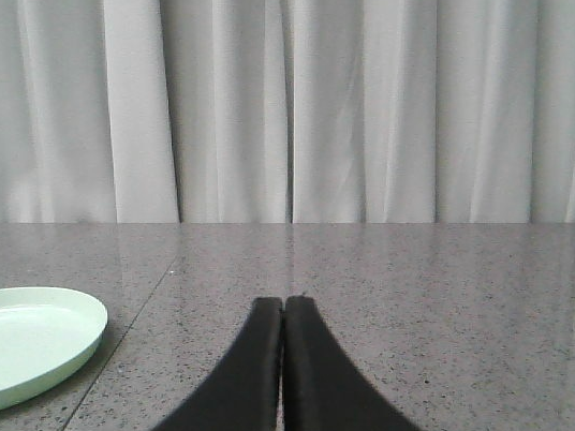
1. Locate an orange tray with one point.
I can't find the orange tray in this picture.
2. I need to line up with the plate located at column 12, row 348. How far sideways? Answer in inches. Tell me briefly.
Looks like 8.3 in to the left.
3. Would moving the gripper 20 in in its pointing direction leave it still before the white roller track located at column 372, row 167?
This photo doesn't show any white roller track.
